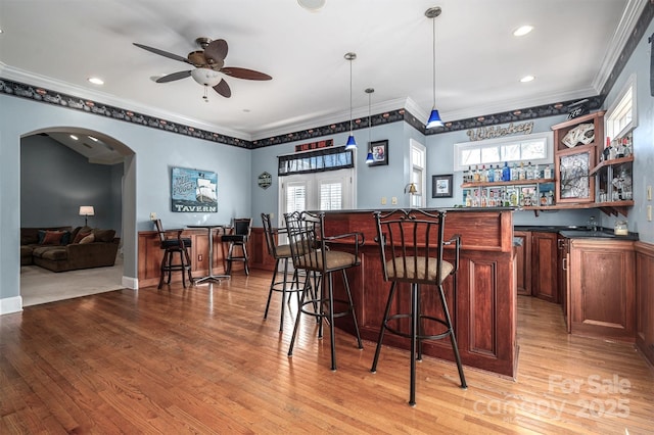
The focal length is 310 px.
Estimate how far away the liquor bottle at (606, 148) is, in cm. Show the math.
Edges: (608, 136), (604, 161)
Real size ≈ 27.3 cm
Size in pixels = sqrt((608 - 604)^2 + (161 - 136)^2) = 25 px
Depth = focal length * real size / size in pixels = 310 * 27.3 / 25 = 338.5 cm
